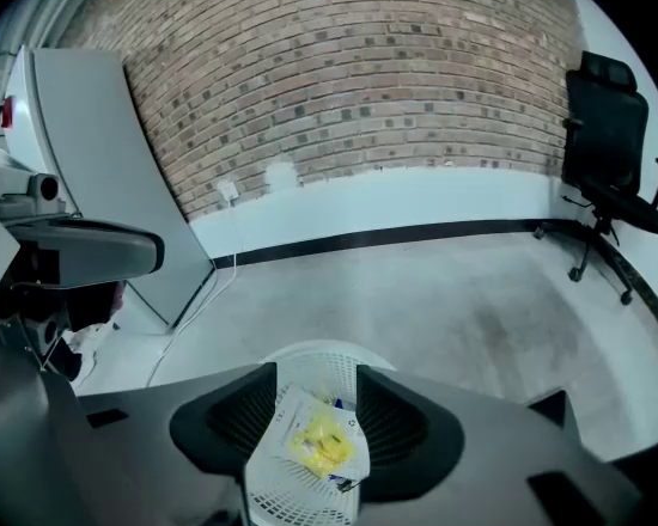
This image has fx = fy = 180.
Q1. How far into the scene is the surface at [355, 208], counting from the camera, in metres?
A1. 0.862 metres.

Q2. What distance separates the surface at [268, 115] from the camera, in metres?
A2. 0.633 metres.

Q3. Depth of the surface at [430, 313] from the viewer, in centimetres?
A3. 56.7 centimetres.

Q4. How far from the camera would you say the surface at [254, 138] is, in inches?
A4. 27.1 inches.

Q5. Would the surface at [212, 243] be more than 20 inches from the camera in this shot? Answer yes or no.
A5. Yes.

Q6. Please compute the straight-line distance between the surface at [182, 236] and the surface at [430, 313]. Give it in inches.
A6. 49.1 inches.

